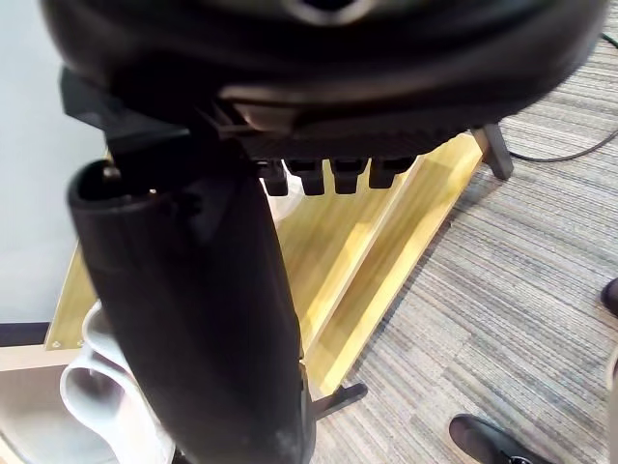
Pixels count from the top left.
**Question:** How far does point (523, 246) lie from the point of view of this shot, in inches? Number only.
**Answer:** 18.9

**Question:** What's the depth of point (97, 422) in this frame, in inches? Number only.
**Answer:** 11.9

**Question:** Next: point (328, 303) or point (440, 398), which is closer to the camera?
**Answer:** point (328, 303)

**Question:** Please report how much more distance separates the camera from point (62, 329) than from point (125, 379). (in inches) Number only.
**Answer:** 3.1

